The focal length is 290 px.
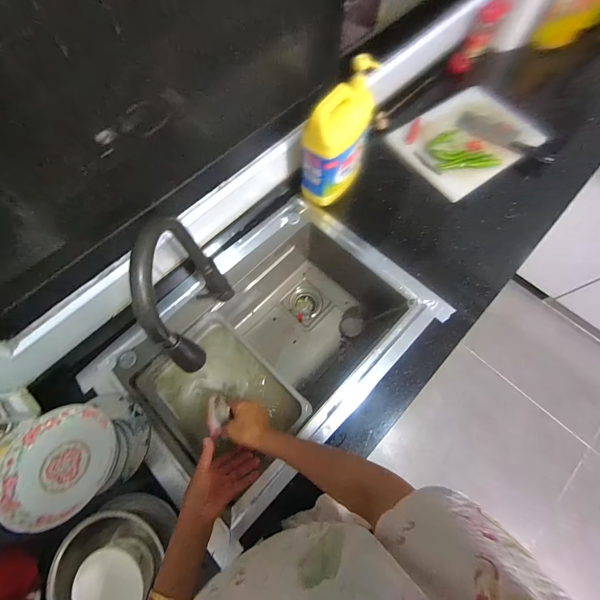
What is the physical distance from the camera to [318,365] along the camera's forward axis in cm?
87.6

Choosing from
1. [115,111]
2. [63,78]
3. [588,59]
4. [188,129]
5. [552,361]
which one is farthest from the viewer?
[552,361]

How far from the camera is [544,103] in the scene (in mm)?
1248

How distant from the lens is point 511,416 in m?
1.415

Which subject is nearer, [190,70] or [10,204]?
[10,204]

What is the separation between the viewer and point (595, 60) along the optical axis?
1.102 metres

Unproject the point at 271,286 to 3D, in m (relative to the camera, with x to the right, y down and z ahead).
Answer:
(-0.096, -0.046, 0.972)

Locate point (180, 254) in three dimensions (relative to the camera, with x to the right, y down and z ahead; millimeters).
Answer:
(-282, -108, 683)

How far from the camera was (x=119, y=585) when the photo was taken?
50.8 centimetres

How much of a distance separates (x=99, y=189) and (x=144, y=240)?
1.415 feet

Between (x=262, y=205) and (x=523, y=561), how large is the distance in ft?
2.553

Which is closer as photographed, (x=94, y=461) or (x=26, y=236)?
(x=94, y=461)

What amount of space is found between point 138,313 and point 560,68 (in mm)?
1613

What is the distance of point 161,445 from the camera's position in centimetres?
60.6

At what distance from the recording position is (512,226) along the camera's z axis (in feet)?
2.610

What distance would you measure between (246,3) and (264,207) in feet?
1.525

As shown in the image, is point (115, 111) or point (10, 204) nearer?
point (10, 204)

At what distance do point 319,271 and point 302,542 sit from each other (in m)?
0.794

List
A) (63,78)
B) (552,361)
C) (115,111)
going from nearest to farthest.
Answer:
(63,78)
(115,111)
(552,361)

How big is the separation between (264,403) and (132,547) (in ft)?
1.068

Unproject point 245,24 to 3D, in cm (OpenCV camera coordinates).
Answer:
(-13.3, -68.0, 71.5)

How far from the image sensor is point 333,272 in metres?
0.987

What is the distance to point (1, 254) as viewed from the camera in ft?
1.723
